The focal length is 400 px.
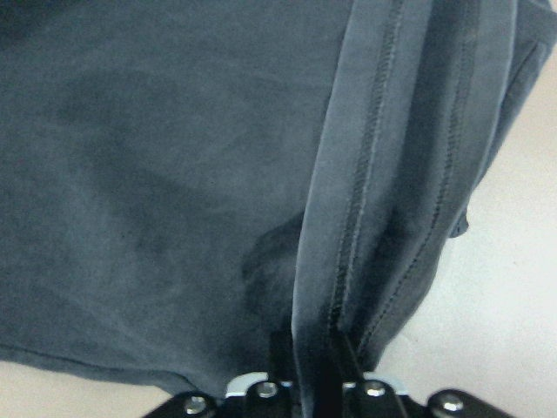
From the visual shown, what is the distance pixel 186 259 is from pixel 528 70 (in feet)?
0.64

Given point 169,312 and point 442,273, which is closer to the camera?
point 169,312

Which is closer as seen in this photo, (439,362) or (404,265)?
(404,265)

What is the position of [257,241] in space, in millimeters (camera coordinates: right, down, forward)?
(-9, 14, 167)

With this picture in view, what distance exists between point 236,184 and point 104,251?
2.22 inches

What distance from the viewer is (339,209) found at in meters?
0.17

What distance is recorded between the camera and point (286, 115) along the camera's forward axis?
17.7 cm

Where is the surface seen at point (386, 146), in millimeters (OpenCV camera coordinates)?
(47, -27, 175)

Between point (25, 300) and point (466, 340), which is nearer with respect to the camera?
point (25, 300)

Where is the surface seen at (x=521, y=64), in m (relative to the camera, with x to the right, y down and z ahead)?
(0.124, -0.073, 0.206)

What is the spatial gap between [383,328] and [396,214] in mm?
48

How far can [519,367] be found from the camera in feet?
0.66

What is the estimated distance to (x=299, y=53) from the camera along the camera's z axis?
0.18 meters

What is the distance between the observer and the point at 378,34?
0.18m

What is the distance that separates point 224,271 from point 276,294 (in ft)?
0.08

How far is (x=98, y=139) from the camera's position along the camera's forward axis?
160mm

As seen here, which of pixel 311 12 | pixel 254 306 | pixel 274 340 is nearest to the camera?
pixel 274 340

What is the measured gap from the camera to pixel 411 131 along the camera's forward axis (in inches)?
7.11

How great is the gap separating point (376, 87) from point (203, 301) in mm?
117

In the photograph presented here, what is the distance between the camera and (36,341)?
0.15m

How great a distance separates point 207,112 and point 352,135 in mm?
62

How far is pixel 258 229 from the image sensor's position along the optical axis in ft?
0.55

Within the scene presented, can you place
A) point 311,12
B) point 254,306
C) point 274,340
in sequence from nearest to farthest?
point 274,340 → point 254,306 → point 311,12
